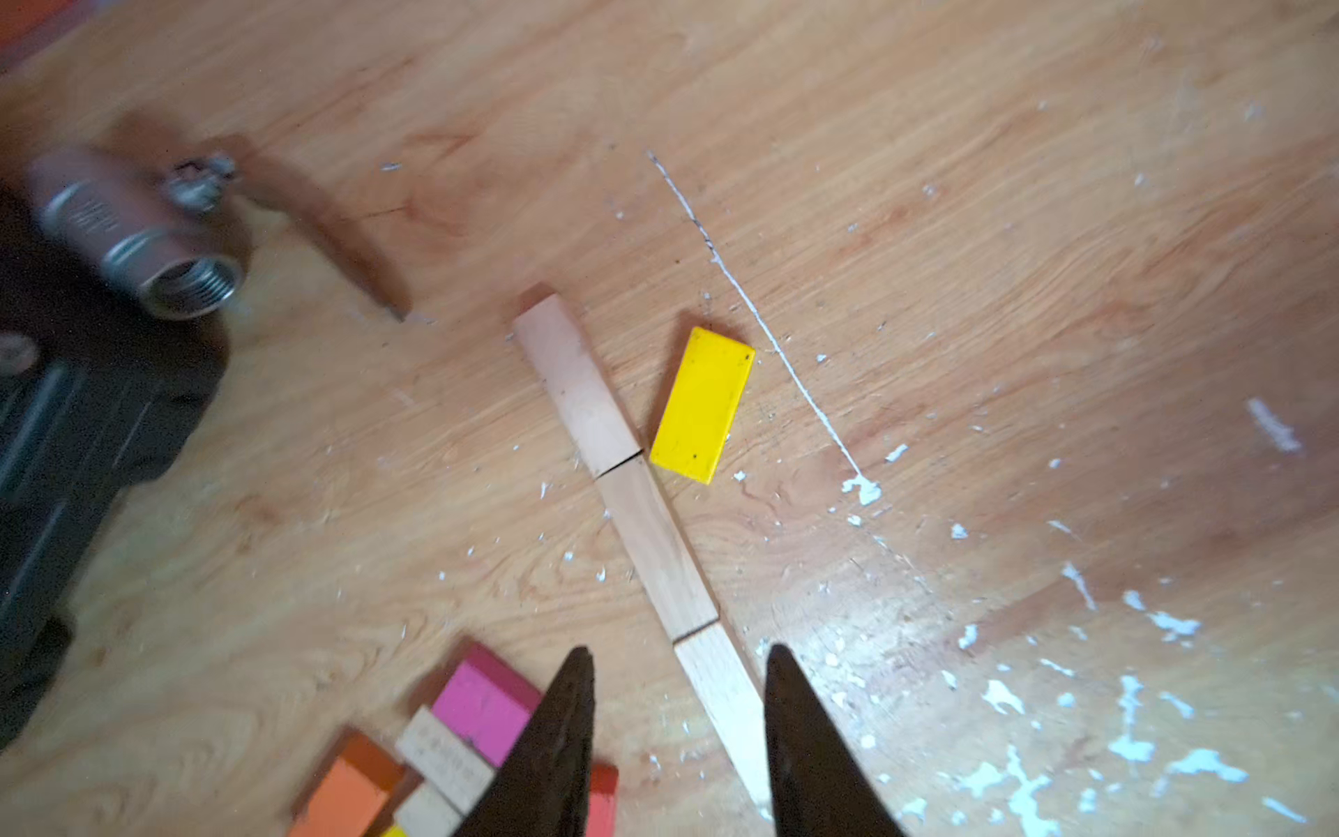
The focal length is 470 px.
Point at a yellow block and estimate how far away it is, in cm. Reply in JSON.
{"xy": [701, 402], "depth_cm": 20.4}
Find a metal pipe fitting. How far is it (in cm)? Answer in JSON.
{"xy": [137, 238], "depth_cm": 18.6}
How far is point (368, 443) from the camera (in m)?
0.23
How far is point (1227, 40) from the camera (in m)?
0.20
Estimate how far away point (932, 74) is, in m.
0.21
